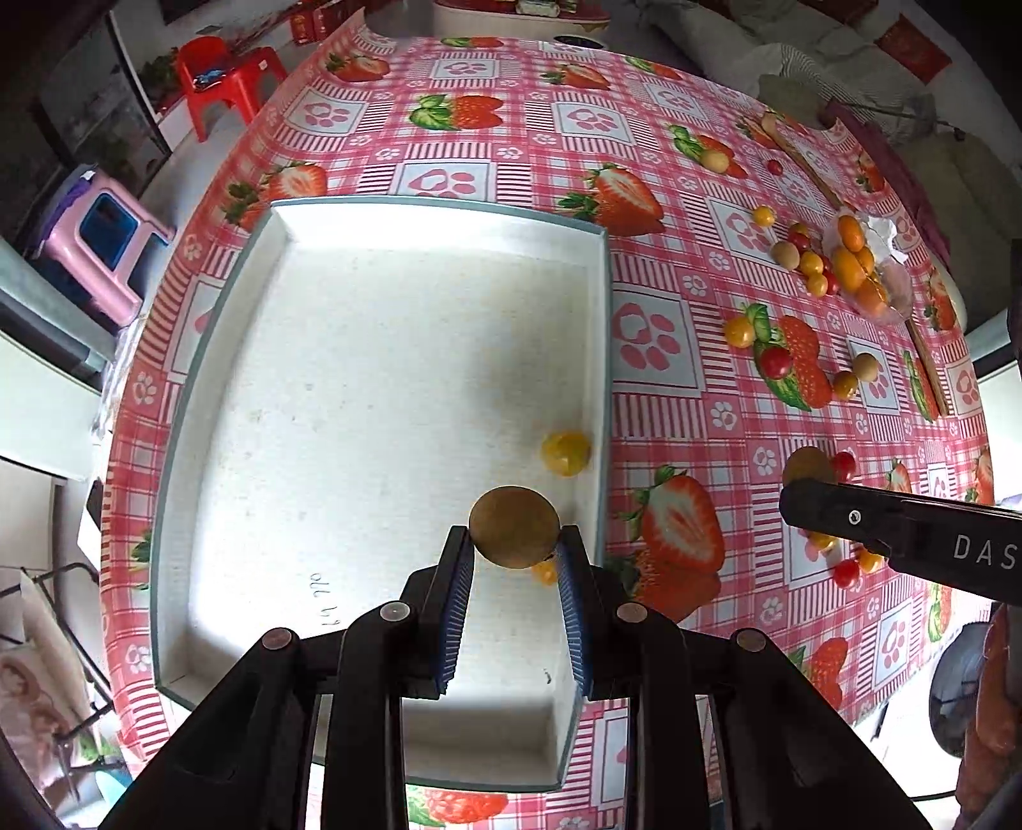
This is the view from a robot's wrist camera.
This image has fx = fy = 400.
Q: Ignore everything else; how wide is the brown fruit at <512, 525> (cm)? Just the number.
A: 3
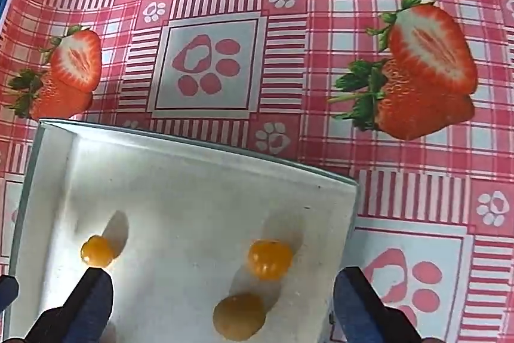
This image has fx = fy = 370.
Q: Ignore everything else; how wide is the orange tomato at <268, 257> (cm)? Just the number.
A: 2
